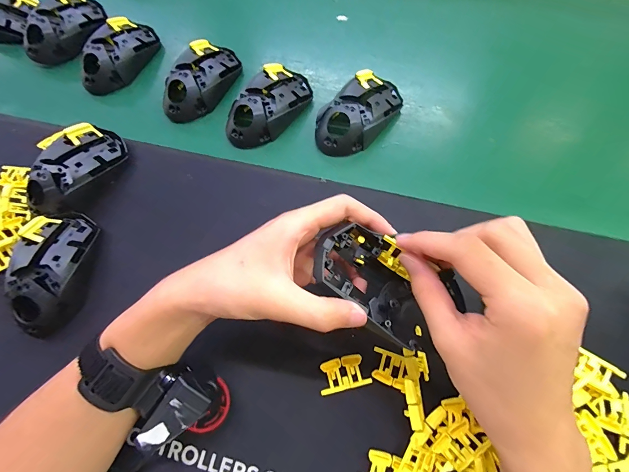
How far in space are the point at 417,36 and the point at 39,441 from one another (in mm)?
611

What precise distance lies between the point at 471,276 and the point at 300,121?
11.28 inches

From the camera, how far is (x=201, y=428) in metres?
0.274

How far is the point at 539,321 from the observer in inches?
6.14

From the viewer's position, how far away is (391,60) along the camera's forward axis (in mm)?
475

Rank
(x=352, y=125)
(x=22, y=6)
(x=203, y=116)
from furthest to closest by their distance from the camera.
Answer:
(x=22, y=6) → (x=203, y=116) → (x=352, y=125)

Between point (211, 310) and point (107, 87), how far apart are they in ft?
1.219

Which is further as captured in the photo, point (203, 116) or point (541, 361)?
point (203, 116)

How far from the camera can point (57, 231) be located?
31.3 centimetres

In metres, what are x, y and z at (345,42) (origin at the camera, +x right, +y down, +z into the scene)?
(0.044, -0.274, 0.449)

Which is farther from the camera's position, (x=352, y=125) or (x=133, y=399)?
(x=352, y=125)

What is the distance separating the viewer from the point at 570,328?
162mm

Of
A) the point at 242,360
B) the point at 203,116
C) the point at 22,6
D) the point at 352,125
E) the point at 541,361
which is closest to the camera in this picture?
the point at 541,361

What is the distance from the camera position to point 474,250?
176 mm

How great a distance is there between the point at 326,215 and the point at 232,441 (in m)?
0.212

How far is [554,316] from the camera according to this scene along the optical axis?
6.11 inches

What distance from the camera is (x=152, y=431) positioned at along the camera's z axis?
23.5 cm

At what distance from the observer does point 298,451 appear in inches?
10.77

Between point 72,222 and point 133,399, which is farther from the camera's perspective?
point 72,222

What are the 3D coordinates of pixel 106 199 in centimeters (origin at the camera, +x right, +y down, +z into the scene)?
(-22.8, -4.0, 34.9)

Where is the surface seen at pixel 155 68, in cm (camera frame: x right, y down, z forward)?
(-21.9, -23.2, 44.0)

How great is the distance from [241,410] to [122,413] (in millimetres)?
95

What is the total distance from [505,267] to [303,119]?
295 mm
